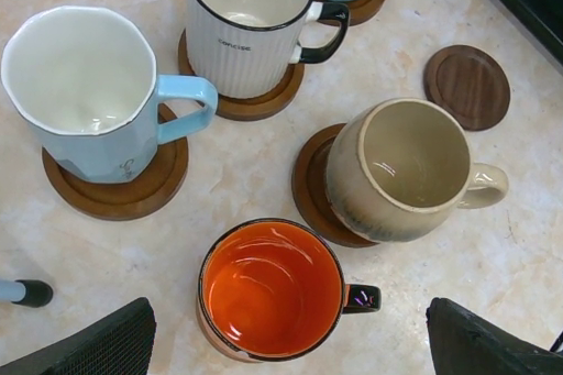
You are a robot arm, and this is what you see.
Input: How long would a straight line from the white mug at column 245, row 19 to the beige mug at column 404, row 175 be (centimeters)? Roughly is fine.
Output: 17 centimeters
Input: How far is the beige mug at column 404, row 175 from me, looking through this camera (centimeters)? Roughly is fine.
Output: 38 centimeters
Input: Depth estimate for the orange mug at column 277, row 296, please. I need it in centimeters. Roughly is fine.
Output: 36 centimeters
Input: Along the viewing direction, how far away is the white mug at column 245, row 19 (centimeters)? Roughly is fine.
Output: 34 centimeters
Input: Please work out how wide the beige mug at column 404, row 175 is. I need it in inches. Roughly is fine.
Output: 4 inches
